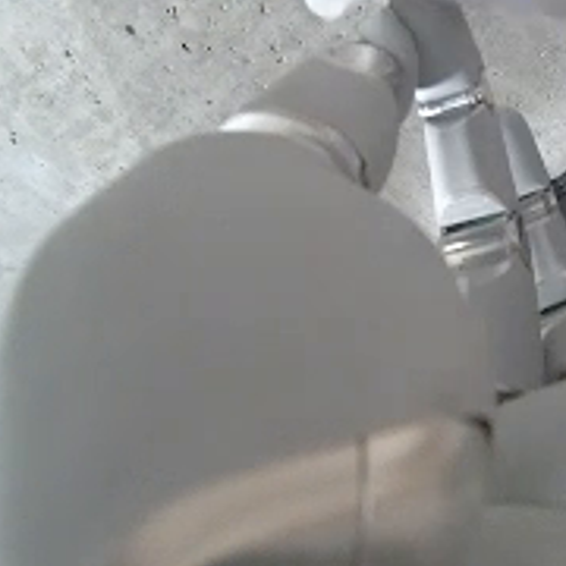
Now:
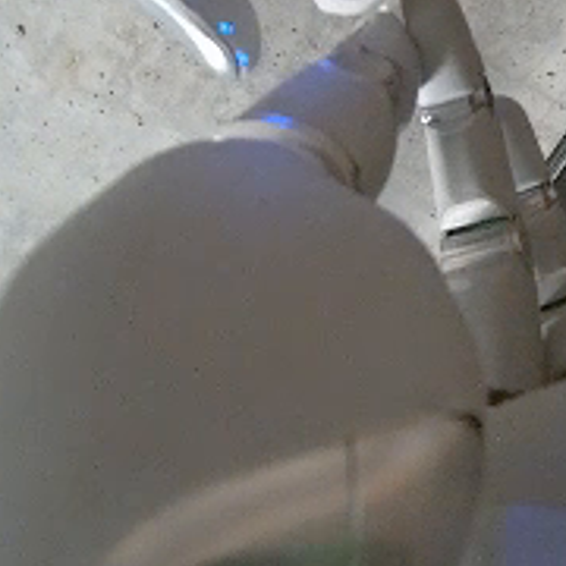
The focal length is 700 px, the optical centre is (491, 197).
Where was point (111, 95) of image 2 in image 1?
out of view
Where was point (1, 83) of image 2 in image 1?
out of view
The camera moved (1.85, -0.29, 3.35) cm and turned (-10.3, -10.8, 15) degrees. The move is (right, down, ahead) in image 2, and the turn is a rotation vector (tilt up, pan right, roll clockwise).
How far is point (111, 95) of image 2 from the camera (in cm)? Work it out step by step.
In image 1: out of view, so can't triangulate
Depth ≈ 80.0 cm
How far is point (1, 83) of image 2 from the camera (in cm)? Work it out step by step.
In image 1: out of view, so can't triangulate
Depth ≈ 76.1 cm
